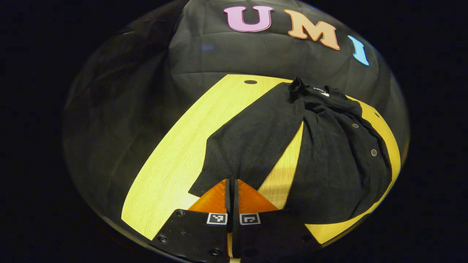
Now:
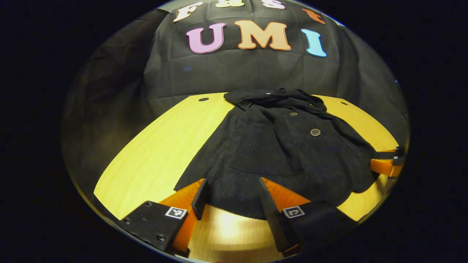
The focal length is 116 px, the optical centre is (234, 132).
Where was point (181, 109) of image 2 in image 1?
[228, 92]
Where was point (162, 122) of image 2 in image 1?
[209, 111]
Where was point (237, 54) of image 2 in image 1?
[285, 40]
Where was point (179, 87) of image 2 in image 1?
[212, 65]
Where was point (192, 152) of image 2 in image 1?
[284, 170]
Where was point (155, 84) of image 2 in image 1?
[182, 59]
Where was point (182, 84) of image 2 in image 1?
[217, 62]
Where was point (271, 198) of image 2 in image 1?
on the gripper
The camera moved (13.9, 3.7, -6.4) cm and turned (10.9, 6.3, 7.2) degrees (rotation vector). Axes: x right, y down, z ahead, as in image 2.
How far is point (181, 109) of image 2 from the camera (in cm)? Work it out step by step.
Same point in image 1: (228, 92)
Lens distortion: too large to triangulate
Estimated depth ≈ 41.5 cm
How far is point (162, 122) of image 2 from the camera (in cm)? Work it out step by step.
Same point in image 1: (209, 111)
Lens distortion: too large to triangulate
Estimated depth ≈ 31.9 cm
